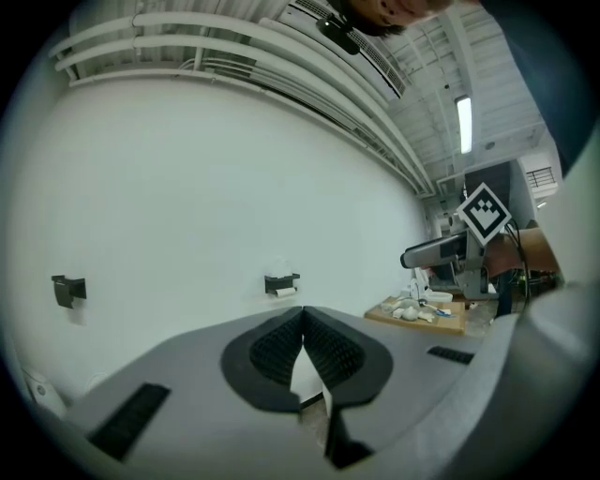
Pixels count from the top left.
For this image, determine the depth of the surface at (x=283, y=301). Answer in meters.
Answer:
~0.754 m.
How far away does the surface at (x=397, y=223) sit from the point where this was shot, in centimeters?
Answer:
~167.7 cm.
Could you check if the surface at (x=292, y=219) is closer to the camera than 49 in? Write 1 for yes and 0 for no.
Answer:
1
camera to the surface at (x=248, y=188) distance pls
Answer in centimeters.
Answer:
~73.8 cm.
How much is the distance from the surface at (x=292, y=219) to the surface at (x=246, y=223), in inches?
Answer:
~11.2 in.
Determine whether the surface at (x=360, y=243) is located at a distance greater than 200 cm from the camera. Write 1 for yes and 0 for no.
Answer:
0
